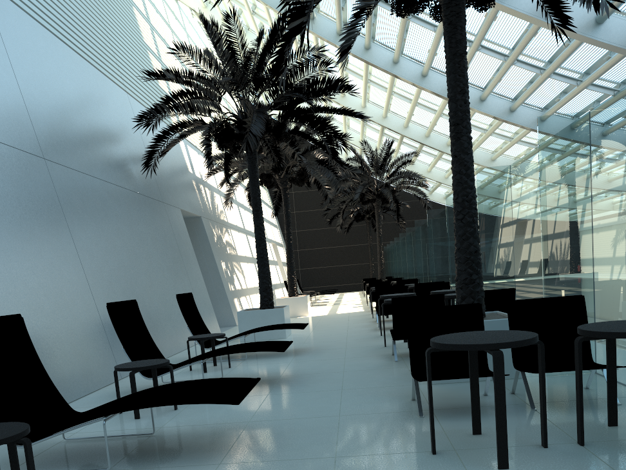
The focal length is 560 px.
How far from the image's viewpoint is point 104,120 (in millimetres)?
11290

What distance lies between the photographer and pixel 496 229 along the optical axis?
8680 mm

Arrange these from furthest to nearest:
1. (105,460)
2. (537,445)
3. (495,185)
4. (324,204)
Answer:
(324,204) > (495,185) > (105,460) > (537,445)

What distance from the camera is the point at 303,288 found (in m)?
36.9

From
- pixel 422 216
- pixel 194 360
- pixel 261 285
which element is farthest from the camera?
pixel 422 216

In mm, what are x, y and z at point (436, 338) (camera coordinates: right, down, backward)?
(845, 694, -3764)

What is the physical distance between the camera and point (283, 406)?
537cm

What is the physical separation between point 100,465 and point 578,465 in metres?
3.29

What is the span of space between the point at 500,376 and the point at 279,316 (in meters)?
8.68

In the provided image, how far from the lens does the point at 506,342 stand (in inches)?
130

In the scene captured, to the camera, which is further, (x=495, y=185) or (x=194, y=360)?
(x=495, y=185)

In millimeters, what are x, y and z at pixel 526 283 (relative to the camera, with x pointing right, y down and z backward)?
(3052, 695, -8037)

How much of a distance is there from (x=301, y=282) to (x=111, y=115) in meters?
25.9

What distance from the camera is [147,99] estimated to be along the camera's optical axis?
49.5 ft

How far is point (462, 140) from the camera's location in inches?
255

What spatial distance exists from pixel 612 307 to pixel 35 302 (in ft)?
20.6

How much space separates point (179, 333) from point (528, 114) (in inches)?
502

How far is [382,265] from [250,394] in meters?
19.5

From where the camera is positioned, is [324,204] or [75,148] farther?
[324,204]

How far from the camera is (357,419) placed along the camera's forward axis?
4653mm

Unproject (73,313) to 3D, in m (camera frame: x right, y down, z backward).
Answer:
(-3.17, 1.02, -7.36)

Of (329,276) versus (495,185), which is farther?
(329,276)

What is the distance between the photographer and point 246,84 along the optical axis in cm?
1164
